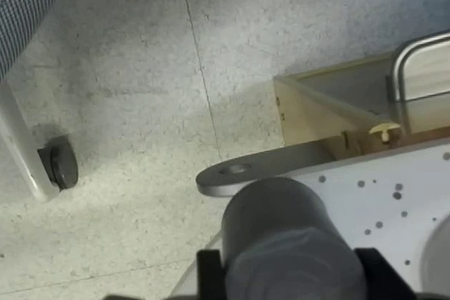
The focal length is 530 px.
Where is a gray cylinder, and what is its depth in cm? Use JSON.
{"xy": [296, 276], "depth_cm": 14.5}
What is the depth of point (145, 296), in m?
0.829
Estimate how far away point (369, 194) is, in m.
0.195
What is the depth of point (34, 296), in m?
0.844
